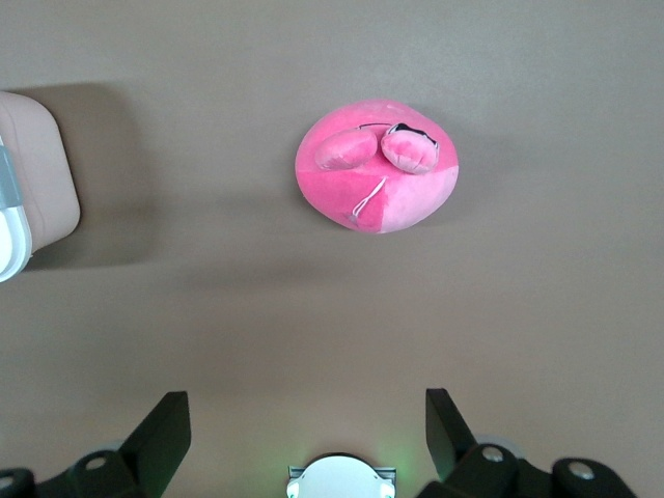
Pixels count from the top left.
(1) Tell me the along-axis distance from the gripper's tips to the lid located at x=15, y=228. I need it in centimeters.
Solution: The fingertips would draw level with the lid located at x=15, y=228 after a forward move of 28.4 centimeters.
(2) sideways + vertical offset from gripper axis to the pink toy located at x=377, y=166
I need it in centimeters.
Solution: Aligning the claw with the pink toy located at x=377, y=166 in the end effector's frame takes 5.5 centimeters to the right and 11.5 centimeters up.
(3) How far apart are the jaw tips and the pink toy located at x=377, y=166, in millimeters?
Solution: Right now, the pink toy located at x=377, y=166 is 275 millimeters from the gripper tips.
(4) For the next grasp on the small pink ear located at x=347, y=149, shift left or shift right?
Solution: In the photo, the small pink ear located at x=347, y=149 is found to the right of the gripper.
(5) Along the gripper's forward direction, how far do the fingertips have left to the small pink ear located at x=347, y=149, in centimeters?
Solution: Looking down the gripper's axis, the fingertips are behind the small pink ear located at x=347, y=149 by 20.5 centimeters.
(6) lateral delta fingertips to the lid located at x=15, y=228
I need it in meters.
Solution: With respect to the gripper tips, the lateral displacement of the lid located at x=15, y=228 is 0.338 meters to the left.
